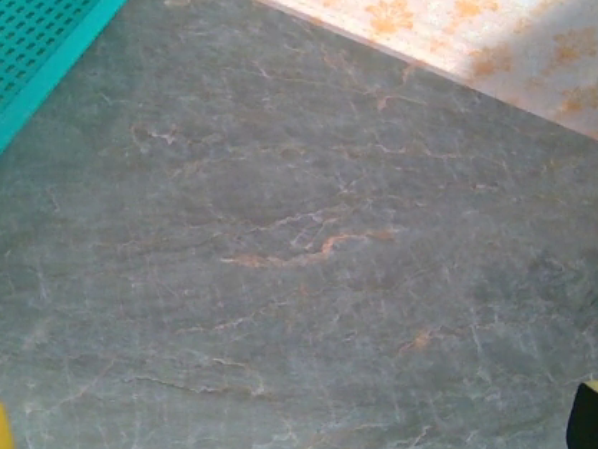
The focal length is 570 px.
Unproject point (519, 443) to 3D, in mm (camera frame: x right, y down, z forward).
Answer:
(186, 184, 485)

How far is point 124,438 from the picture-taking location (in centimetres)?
35.5

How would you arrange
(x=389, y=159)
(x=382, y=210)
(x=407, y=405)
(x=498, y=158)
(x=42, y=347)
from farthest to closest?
(x=498, y=158)
(x=389, y=159)
(x=382, y=210)
(x=407, y=405)
(x=42, y=347)

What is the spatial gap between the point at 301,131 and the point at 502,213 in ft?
0.790

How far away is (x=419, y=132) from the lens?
61.5 cm

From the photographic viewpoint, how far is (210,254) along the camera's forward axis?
439mm

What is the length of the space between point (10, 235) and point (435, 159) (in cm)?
41.7

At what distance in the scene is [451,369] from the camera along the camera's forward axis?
1.603 ft

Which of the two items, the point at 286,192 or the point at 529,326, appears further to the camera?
the point at 529,326

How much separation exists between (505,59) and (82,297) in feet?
1.800

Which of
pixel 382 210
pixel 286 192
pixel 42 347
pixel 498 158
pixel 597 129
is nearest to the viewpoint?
pixel 42 347

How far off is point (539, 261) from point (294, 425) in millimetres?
339

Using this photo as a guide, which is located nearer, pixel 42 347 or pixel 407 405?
pixel 42 347

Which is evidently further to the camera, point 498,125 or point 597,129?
point 597,129

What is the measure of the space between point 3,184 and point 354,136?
1.066 feet

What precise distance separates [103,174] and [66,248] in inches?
2.73

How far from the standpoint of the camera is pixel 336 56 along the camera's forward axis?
0.614m

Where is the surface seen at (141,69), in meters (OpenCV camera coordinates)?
(-0.140, -0.138, 0.492)

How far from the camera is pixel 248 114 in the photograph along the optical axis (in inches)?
20.56

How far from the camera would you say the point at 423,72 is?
67.0cm

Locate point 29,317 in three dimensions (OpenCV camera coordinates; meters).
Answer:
(-0.176, 0.061, 0.362)

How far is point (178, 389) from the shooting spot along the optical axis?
15.08 inches

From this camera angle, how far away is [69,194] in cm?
41.2
